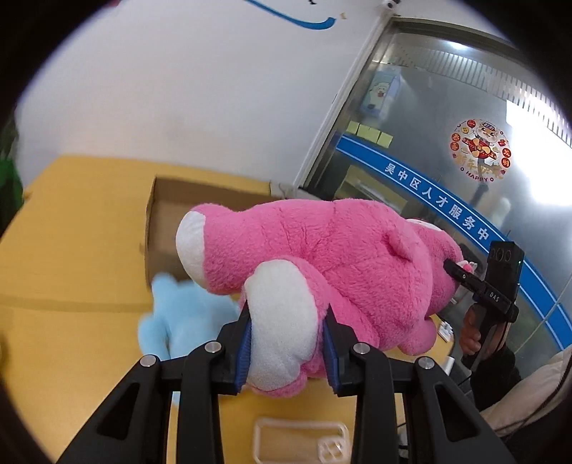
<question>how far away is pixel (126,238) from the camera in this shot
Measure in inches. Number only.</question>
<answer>16.4</answer>
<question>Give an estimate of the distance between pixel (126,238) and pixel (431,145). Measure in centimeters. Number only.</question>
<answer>120.8</answer>
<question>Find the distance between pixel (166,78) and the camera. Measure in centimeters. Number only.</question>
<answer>61.0</answer>
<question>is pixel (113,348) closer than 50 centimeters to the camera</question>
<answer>Yes.</answer>
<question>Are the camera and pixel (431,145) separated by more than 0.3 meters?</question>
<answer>Yes.</answer>
